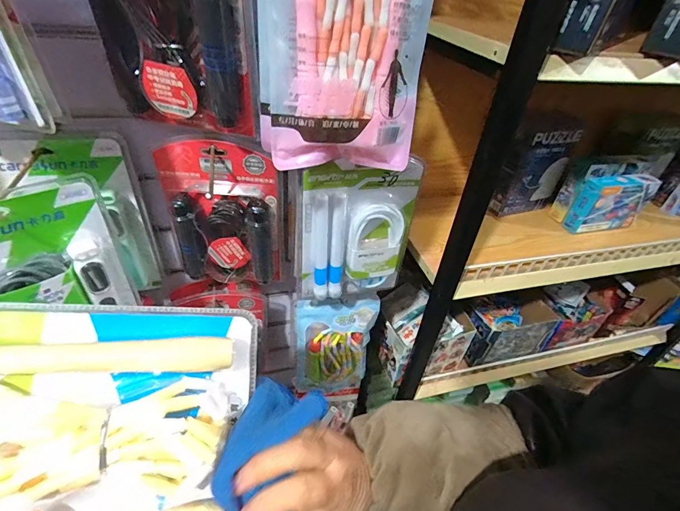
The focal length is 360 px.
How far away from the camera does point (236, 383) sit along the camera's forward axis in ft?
0.913

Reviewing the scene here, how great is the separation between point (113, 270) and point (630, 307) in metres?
1.128

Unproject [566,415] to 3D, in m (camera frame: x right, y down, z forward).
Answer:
(0.202, 0.142, 0.320)

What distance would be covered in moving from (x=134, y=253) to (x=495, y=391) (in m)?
1.277

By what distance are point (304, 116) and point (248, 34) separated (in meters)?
0.109

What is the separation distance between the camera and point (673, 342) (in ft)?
3.643

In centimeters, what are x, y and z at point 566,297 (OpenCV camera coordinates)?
(62.4, 11.5, 99.4)

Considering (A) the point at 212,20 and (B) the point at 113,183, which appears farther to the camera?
(B) the point at 113,183

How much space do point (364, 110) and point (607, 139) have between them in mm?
845

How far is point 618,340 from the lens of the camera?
0.981m

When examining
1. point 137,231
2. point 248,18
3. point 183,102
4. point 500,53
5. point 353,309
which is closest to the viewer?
point 248,18

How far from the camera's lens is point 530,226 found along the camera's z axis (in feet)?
2.683

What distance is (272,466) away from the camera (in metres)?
0.242

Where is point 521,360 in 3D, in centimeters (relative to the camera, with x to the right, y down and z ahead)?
(46.8, 26.9, 92.6)

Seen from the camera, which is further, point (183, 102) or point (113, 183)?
point (113, 183)

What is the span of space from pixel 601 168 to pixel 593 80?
386mm

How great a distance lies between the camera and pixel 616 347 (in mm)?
996

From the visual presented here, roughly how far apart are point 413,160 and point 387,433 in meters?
0.323

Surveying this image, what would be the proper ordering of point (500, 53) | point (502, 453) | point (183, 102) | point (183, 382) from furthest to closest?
point (500, 53) > point (183, 102) > point (502, 453) > point (183, 382)

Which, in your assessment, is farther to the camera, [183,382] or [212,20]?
[212,20]

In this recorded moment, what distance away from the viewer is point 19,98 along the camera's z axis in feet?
0.992

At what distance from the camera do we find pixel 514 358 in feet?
3.011

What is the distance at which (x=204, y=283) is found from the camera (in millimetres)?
636
